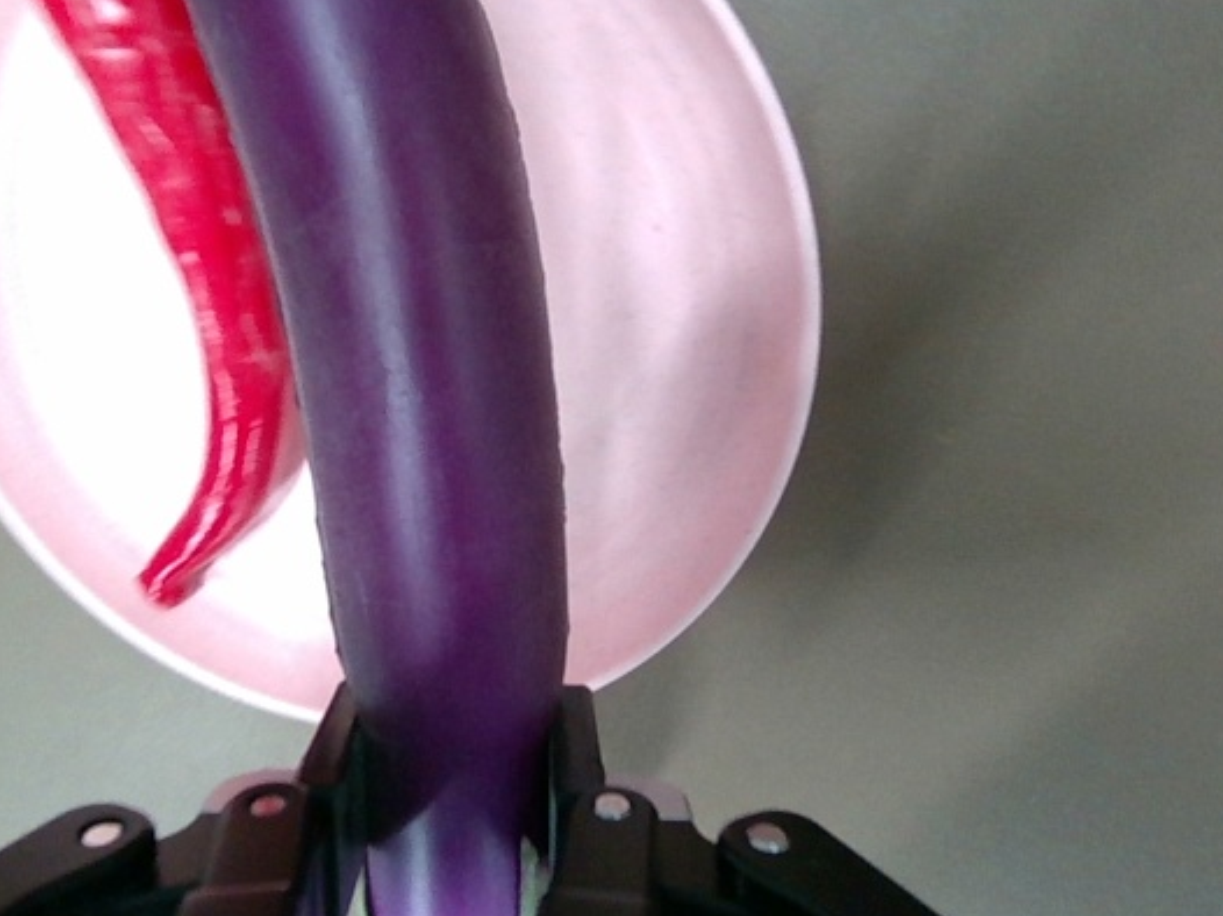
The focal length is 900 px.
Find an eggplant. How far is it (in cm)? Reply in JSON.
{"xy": [349, 47], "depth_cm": 8.9}
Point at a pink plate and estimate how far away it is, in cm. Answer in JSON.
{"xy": [33, 284], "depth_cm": 21.2}
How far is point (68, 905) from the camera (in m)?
0.099
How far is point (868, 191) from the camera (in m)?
0.177
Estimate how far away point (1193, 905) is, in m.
0.214
